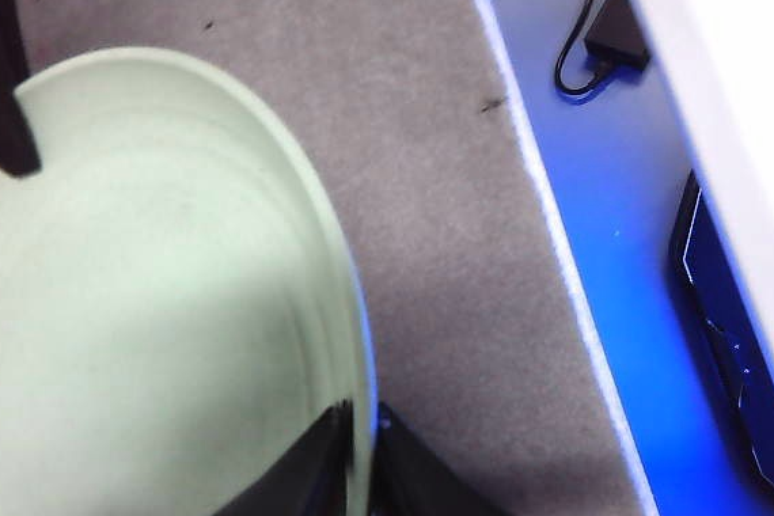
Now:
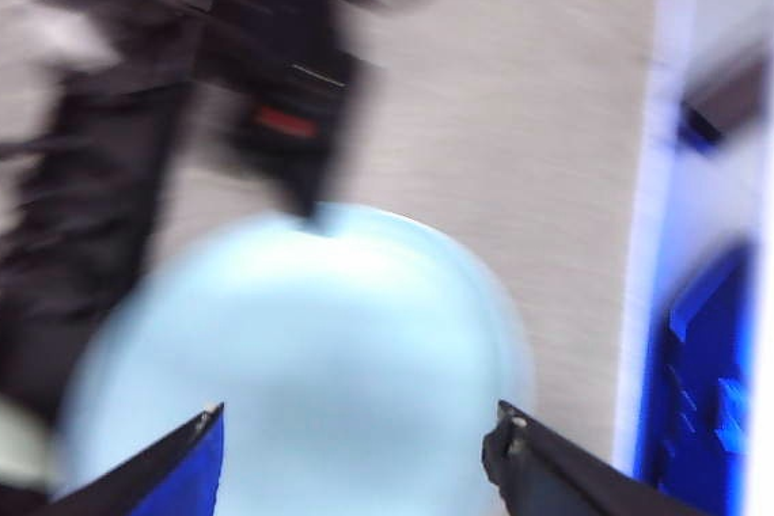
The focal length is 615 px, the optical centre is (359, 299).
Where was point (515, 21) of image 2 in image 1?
[330, 114]
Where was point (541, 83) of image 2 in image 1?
[387, 178]
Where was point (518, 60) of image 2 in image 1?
[351, 159]
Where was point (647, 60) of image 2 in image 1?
[494, 104]
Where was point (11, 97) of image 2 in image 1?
out of view
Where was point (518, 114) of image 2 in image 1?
[376, 225]
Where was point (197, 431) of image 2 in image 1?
on the gripper
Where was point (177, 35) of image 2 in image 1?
out of view
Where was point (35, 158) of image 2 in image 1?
out of view
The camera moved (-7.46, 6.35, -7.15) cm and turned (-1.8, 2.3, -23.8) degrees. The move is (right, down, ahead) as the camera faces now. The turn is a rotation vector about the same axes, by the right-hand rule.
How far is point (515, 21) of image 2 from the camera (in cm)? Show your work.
Match in image 1: (330, 114)
Lens distortion: small
Corrected for the turn = (330, 114) rotated by (1.8, -2.3, 23.8) degrees = (387, 92)
Shift in x = 387 − 515 = -128 px
Pixels from centre = 387 − 359 = 28 px
Depth = (focal length × move right − pixels from centre × move ahead) / shift = (615 × (-7.46) − 28 × (-7.15)) / (-128) = (-4587.9 − (-200.2)) / (-128) = -4387.7 / (-128) = 34.3 cm
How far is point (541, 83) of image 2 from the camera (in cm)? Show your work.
Match in image 1: (387, 178)
Lens distortion: small
Corrected for the turn = (387, 178) rotated by (1.8, -2.3, 23.8) degrees = (414, 175)
Shift in x = 414 − 541 = -127 px
Pixels from centre = 414 − 359 = 55 px
Depth = (focal length × move right − pixels from centre × move ahead) / shift = (615 × (-7.46) − 55 × (-7.15)) / (-127) = (-4587.9 − (-393.25)) / (-127) = -4194.65 / (-127) = 33.0 cm
